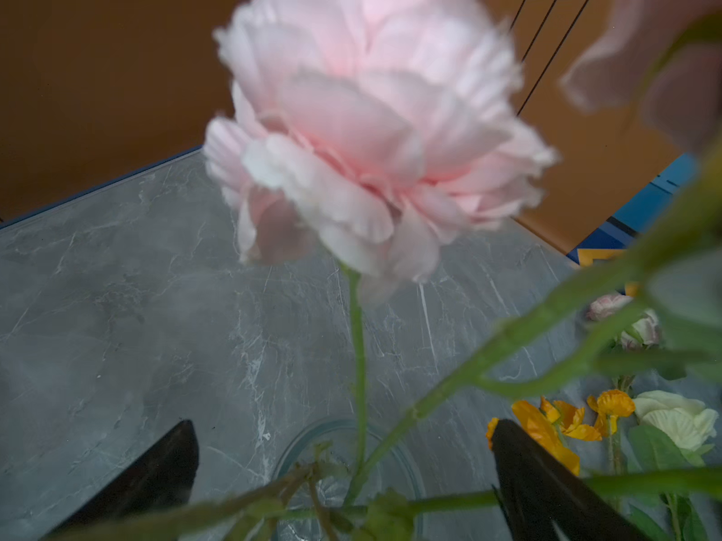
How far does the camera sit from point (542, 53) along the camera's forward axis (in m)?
0.449

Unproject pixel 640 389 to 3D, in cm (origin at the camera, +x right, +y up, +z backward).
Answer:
(37.4, -14.9, -43.4)

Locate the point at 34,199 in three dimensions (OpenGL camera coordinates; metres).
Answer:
(-0.482, 0.099, -0.419)

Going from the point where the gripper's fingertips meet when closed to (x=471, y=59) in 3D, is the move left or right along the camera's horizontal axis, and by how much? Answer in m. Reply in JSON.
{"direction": "right", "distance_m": 0.023}

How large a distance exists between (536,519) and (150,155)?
25.58 inches

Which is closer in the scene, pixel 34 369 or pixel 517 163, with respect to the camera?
pixel 517 163

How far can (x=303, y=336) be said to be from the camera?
1.212 ft

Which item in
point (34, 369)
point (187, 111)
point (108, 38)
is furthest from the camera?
point (187, 111)

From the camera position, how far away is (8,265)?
0.336 metres

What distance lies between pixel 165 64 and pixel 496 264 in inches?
23.50

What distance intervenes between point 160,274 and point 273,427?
0.228 m

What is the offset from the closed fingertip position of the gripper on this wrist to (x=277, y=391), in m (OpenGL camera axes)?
(-0.086, -0.076, -0.234)

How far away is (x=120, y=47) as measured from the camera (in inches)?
15.37

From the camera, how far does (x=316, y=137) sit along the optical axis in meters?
0.052

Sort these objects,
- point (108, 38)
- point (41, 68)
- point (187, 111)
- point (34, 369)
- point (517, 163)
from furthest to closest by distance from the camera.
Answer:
point (187, 111)
point (108, 38)
point (41, 68)
point (34, 369)
point (517, 163)

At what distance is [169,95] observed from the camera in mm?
476

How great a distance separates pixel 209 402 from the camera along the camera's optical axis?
1.017ft

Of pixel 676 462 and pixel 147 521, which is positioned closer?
pixel 147 521

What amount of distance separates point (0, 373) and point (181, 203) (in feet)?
0.853

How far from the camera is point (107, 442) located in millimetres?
275

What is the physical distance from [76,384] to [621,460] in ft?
1.958

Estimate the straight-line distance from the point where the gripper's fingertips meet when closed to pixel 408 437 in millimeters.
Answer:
274

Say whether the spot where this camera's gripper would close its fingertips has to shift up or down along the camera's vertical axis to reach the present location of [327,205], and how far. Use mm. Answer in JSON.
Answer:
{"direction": "up", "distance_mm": 58}

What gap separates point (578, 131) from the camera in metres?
0.471

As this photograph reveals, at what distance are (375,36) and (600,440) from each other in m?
0.461

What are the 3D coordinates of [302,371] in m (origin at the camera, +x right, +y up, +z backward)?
(-0.068, -0.107, -0.347)
